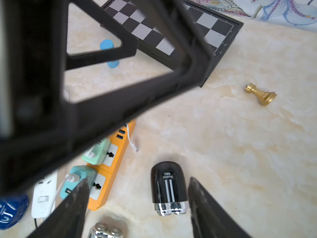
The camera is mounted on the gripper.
Q: Determine the left-right offset of the black shaver near (168,188) from the fingertips.
A) 4.5 cm to the left B) 4.5 cm to the right
A: B)
Q: Camera distance of the black shaver near (168,188)?
A) 40.2 cm B) 73.2 cm C) 22.1 cm
A: C)
